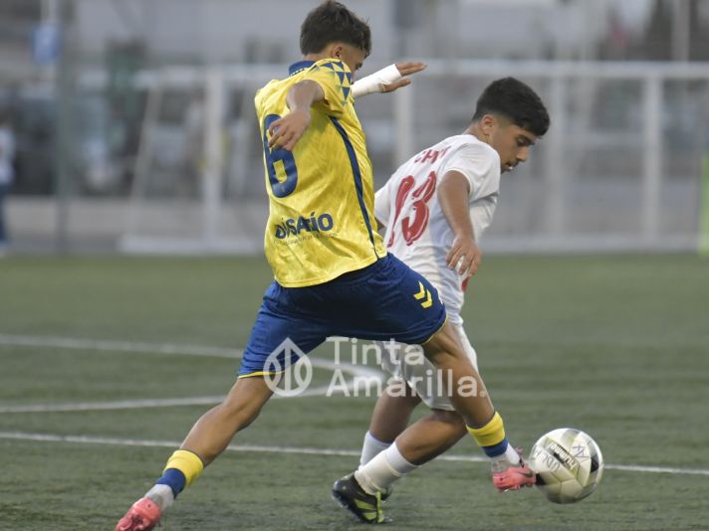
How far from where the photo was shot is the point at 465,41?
68.1 metres

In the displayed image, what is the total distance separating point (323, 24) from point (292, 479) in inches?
127

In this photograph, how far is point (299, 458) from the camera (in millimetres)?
15586

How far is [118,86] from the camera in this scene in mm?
64182

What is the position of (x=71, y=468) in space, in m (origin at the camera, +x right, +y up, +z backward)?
(-1.33, -0.95, -14.96)

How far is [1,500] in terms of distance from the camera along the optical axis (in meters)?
13.4

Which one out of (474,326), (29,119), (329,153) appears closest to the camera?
(329,153)

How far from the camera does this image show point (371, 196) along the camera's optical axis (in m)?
11.9

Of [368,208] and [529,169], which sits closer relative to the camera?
[368,208]

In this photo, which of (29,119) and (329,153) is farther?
(29,119)

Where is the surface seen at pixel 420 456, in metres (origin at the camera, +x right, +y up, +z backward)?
(0.26, -0.76, -12.63)

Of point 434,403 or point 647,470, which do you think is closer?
point 434,403

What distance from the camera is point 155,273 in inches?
1688

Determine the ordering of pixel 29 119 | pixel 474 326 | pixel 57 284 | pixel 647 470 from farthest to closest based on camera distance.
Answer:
pixel 29 119 → pixel 57 284 → pixel 474 326 → pixel 647 470

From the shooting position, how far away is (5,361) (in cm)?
2342

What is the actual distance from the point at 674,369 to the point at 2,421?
630 cm

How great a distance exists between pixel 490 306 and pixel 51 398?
13.3 meters

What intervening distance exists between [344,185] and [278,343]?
0.65 meters

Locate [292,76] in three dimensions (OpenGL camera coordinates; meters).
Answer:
(-0.23, 0.69, -11.61)

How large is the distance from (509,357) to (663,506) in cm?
1080

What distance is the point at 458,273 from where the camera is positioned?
40.9ft

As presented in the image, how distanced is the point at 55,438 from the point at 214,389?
4.04 m

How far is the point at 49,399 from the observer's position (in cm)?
1958
